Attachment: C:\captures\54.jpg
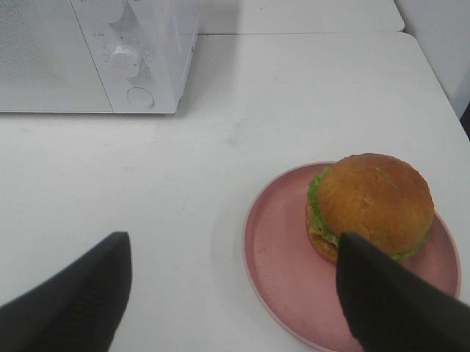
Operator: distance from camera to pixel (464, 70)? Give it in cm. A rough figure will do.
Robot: The depth is 53 centimeters.
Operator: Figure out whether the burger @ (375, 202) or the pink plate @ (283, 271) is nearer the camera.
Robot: Should be the burger.
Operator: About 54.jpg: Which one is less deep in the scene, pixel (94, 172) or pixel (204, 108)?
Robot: Pixel (94, 172) is nearer.
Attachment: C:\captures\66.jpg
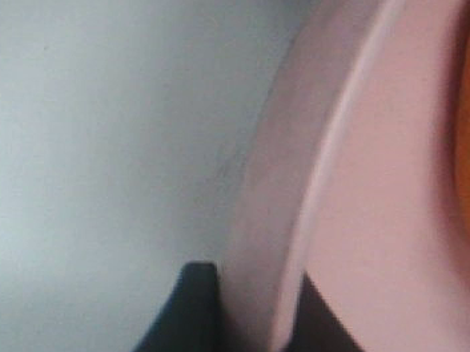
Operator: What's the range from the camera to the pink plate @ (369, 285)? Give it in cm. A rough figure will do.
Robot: Its depth is about 14 centimeters.
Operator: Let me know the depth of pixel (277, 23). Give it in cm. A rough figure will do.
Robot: About 25 centimeters.
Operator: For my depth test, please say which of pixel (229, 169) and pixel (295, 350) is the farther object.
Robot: It would be pixel (229, 169).
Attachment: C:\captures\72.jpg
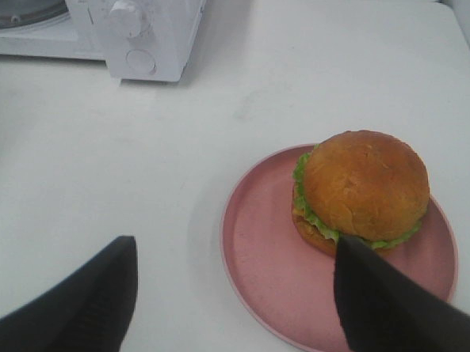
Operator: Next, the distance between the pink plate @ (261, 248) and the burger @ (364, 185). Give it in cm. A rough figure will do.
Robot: Just about 13 centimeters.
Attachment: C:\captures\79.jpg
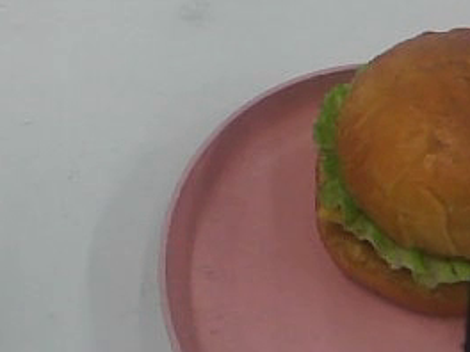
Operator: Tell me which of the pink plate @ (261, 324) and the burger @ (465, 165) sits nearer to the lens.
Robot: The burger is nearer the lens.
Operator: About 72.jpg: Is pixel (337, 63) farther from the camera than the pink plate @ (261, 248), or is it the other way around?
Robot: Farther: pixel (337, 63)
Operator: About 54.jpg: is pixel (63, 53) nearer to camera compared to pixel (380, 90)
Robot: yep
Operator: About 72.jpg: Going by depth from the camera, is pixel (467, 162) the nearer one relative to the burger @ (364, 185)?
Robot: nope
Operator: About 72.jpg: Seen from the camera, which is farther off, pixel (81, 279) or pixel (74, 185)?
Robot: Pixel (74, 185).
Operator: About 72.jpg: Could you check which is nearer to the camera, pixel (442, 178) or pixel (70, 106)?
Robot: That would be pixel (442, 178).
